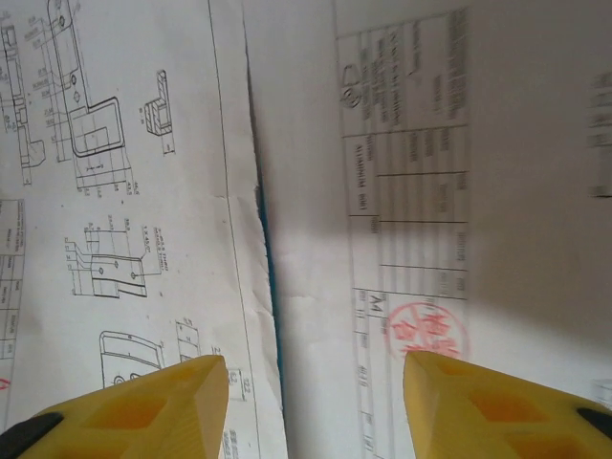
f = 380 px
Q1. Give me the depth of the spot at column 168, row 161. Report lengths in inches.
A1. 5.9 inches

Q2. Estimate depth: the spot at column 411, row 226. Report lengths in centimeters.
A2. 10.9 centimeters

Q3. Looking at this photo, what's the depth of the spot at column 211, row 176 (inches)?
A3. 5.6 inches

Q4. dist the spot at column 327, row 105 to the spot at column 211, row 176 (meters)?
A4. 0.053 meters

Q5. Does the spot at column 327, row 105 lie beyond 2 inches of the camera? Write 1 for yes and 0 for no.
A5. 1

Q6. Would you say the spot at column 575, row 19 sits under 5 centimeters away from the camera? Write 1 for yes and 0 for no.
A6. 0

